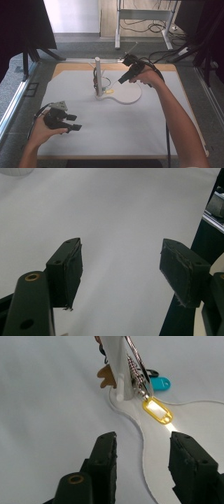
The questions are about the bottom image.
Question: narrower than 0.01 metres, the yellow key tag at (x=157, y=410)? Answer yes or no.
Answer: no

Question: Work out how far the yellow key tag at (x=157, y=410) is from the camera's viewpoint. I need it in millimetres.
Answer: The yellow key tag at (x=157, y=410) is at a depth of 280 millimetres.

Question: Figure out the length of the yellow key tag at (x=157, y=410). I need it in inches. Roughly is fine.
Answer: Based on the photo, the length of the yellow key tag at (x=157, y=410) is estimated at 2 inches.

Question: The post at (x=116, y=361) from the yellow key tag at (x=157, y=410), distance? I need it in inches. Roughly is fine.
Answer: The post at (x=116, y=361) and the yellow key tag at (x=157, y=410) sit about 4 inches from each other.

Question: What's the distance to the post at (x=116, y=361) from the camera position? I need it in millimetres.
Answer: Looking through the camera, the post at (x=116, y=361) is about 190 millimetres away.

